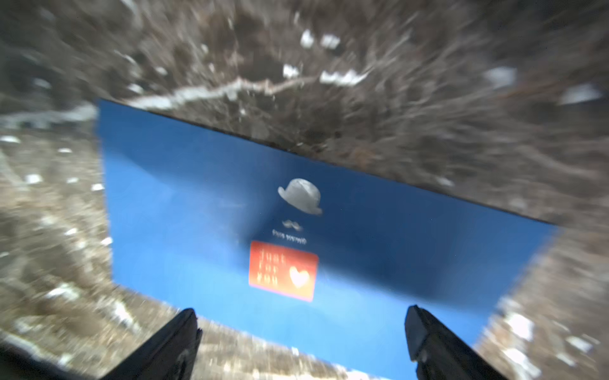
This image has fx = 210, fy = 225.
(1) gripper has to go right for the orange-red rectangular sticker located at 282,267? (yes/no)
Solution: No.
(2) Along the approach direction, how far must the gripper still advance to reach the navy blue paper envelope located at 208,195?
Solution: ~0.038 metres.
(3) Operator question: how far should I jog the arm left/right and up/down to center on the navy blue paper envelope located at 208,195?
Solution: Left by 0.050 metres / up by 0.037 metres.
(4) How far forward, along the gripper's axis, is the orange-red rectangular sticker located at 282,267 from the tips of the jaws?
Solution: ~0.026 metres.
